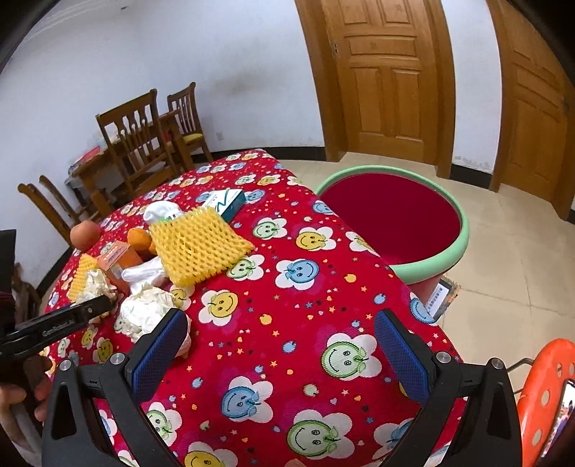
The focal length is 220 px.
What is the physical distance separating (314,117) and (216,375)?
69.04 inches

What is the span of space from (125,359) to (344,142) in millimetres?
1937

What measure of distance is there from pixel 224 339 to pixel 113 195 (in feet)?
5.036

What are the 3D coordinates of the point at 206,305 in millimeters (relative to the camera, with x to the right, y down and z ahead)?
(-67, 53, 184)

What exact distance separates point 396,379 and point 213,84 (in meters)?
2.321

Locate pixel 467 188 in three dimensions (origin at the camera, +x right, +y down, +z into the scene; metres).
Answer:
(1.273, -0.399, 1.105)

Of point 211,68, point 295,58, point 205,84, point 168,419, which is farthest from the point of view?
point 205,84

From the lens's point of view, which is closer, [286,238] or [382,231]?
[286,238]

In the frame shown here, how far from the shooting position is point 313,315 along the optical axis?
15.7 centimetres

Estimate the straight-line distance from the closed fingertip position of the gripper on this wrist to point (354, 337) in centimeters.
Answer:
5.4

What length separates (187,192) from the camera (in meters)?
0.394

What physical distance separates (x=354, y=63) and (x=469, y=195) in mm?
1250

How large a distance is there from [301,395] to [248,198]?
26.1cm

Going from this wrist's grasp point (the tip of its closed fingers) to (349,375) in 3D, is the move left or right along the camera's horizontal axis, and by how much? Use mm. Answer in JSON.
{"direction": "right", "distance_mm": 41}

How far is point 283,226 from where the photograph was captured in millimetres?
243

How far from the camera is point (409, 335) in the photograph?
0.256ft

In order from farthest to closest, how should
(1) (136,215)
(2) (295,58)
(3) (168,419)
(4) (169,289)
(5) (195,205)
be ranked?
(2) (295,58) → (1) (136,215) → (5) (195,205) → (4) (169,289) → (3) (168,419)

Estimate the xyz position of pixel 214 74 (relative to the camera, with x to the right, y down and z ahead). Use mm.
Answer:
(-636, -1588, 1530)

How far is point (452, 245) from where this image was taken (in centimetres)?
19.5

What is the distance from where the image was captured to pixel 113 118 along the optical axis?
76.1cm

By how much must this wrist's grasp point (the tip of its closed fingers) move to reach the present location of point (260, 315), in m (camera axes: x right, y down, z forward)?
(-0.018, 0.018, 0.038)

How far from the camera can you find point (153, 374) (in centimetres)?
6.6

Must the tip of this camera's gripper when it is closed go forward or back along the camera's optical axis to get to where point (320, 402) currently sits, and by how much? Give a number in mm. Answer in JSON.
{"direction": "back", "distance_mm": 20}

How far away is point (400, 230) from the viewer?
404 millimetres

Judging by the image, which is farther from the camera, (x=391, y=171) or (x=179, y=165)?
(x=179, y=165)

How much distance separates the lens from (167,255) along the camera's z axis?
0.604 feet

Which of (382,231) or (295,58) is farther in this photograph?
(295,58)
